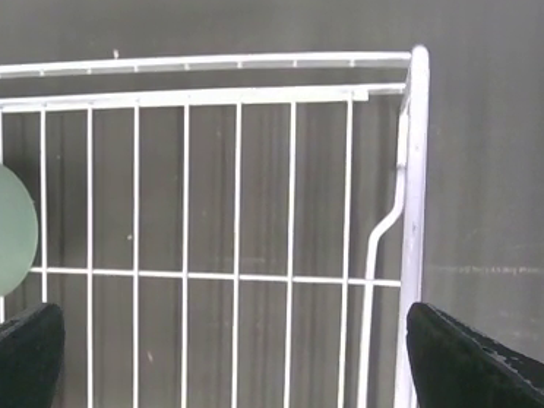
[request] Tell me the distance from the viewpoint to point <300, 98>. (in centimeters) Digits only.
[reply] 31.1
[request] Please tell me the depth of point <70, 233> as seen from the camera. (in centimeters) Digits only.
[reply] 34.0
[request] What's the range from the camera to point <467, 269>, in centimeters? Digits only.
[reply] 30.1
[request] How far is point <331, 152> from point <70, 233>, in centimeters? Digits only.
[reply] 16.2
